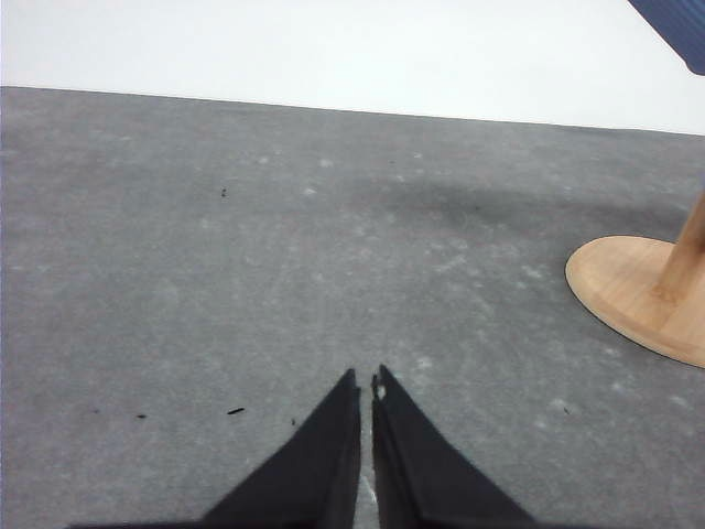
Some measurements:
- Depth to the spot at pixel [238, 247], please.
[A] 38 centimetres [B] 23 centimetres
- A
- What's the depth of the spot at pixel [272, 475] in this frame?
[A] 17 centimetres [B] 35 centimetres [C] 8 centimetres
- C
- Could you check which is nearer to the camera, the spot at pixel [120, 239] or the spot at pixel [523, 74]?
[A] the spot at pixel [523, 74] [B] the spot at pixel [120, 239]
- B
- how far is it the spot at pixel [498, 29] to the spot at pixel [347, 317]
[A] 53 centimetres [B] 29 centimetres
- A
